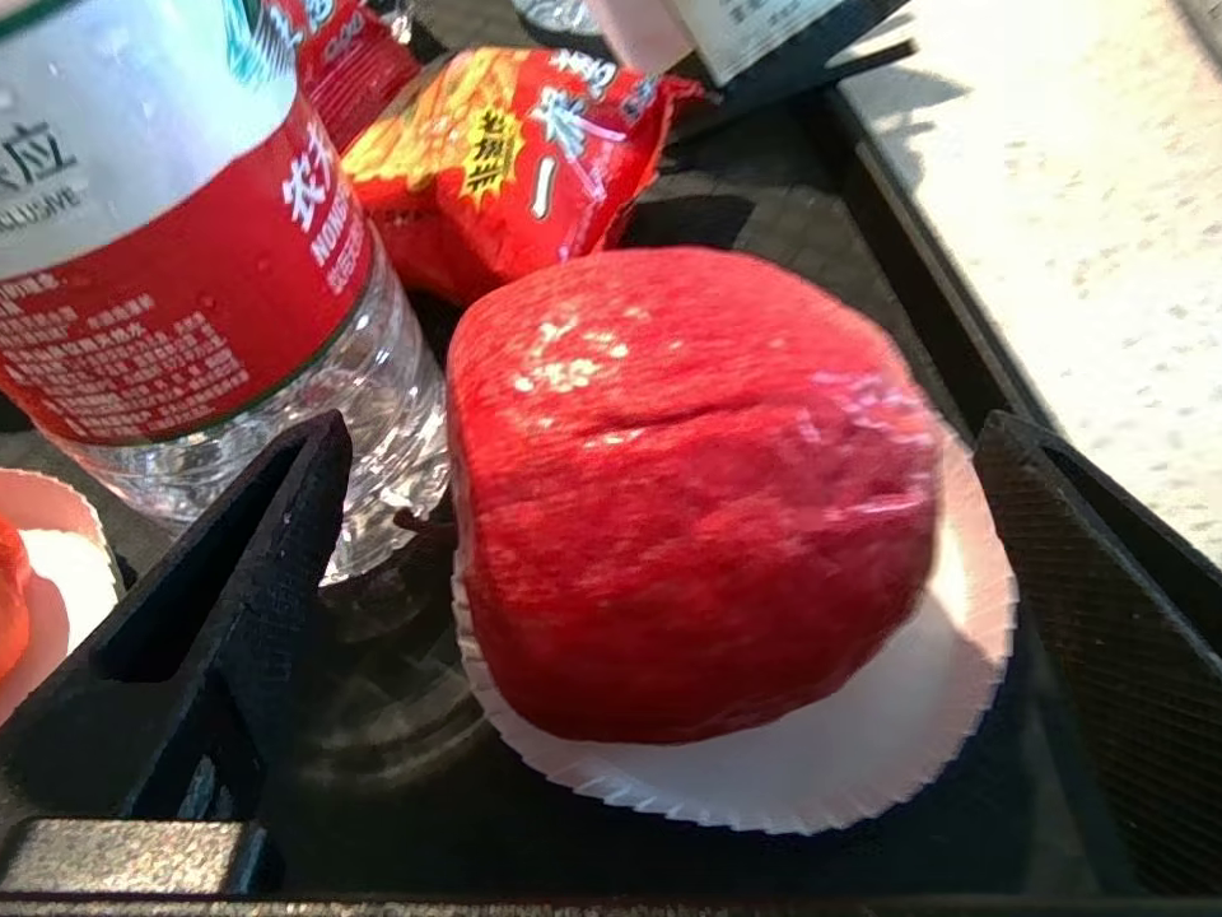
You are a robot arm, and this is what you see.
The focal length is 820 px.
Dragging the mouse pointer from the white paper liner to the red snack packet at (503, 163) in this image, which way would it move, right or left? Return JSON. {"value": "left"}
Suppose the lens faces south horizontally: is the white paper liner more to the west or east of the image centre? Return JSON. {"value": "west"}
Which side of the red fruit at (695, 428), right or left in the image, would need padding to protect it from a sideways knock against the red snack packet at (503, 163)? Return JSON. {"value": "left"}
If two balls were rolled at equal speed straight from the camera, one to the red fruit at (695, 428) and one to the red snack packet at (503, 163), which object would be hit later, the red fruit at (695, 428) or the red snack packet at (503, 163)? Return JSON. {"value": "the red snack packet"}
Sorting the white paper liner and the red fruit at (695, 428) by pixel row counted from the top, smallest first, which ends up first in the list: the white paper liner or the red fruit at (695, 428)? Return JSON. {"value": "the red fruit"}
